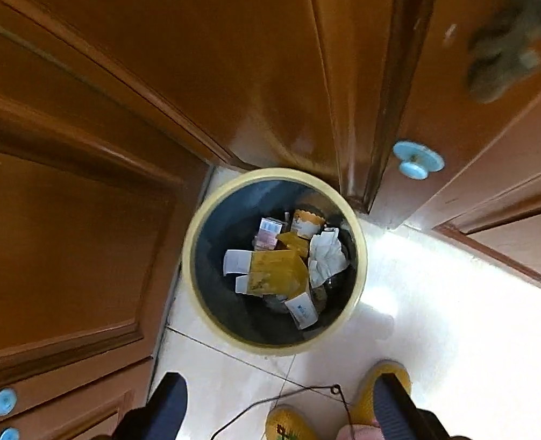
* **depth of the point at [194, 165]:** 59 cm
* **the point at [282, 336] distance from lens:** 44 cm
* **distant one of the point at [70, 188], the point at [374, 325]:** the point at [374, 325]
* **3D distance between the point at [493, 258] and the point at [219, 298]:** 46 cm
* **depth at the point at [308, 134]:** 30 cm
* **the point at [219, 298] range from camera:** 48 cm
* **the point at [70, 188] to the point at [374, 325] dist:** 55 cm
